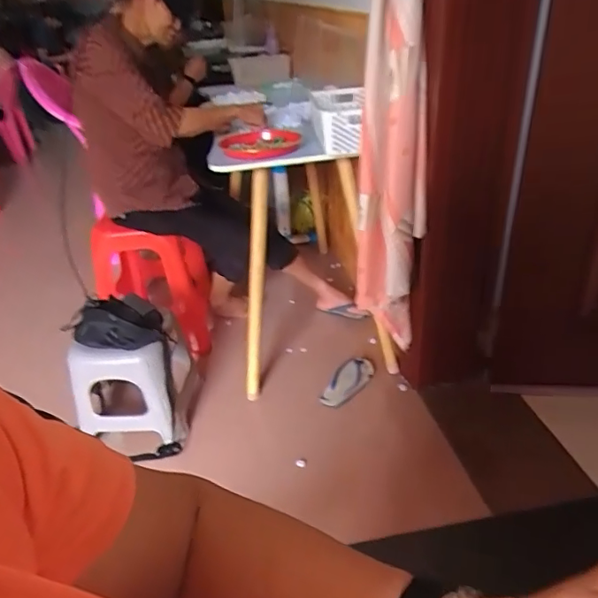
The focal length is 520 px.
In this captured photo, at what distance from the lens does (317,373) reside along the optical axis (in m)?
1.937

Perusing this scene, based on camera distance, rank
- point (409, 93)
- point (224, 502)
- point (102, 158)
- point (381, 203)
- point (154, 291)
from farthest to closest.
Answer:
point (154, 291), point (102, 158), point (381, 203), point (409, 93), point (224, 502)

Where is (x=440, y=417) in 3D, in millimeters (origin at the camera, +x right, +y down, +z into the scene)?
(463, 388, 1683)

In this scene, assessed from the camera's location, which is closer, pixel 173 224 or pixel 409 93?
pixel 409 93

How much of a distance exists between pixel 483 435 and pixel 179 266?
110.6cm

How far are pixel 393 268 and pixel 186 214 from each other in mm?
638

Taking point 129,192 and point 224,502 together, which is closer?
point 224,502

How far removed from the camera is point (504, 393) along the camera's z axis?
159.1 cm

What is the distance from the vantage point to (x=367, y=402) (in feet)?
6.010

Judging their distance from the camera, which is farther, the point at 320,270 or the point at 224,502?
the point at 320,270

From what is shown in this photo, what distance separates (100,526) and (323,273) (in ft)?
6.328

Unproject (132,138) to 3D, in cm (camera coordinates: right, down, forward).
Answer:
(-43.5, -41.9, 134.5)

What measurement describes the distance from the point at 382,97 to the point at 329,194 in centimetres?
111.1

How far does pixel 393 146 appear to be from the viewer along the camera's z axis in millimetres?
1201

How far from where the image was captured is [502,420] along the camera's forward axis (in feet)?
5.248

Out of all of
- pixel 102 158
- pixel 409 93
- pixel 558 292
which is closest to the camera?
pixel 409 93

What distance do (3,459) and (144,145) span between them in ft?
4.117

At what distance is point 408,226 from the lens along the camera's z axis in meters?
1.271

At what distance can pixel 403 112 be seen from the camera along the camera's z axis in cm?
114.6

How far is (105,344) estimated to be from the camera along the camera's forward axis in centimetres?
132.1

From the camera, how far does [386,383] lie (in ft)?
5.712

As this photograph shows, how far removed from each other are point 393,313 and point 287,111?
76.1 cm

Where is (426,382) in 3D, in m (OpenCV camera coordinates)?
(0.418, 0.273, 1.687)
